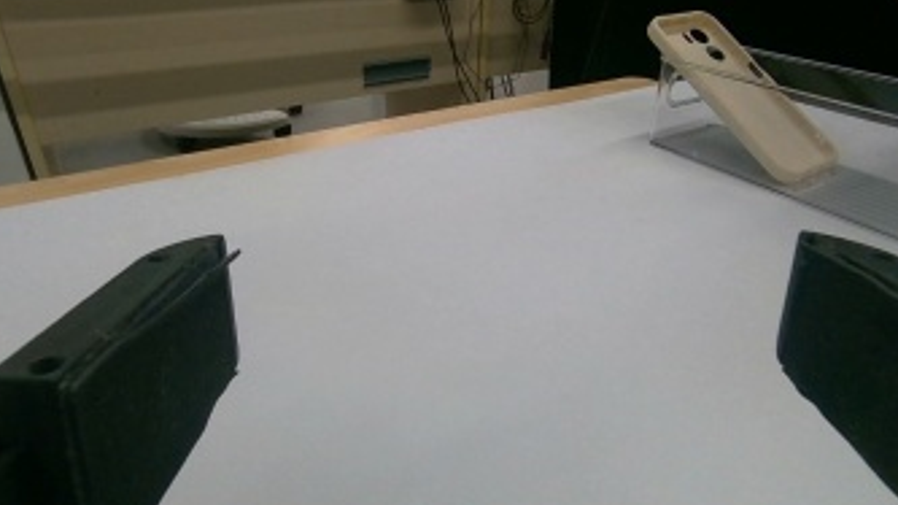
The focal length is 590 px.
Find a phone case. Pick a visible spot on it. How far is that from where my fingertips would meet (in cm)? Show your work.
Where the fingertips would meet: pixel (493, 260), depth: about 11.4 cm
Phone case: pixel (780, 136), depth: about 44.6 cm
Forward = object depth - fingertip depth = 44.6 - 11.4 = 33.2 cm
Right of the fingertips: about 24.9 cm
Down from the fingertips: about -7.3 cm
Total distance = sqrt(forward^2 + right^2 + down^2) = sqrt(33.2^2 + 24.9^2 + (-7.3)^2) = 42.1 cm
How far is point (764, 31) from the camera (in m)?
1.154
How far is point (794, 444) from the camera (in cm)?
21.5
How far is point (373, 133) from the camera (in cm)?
56.3
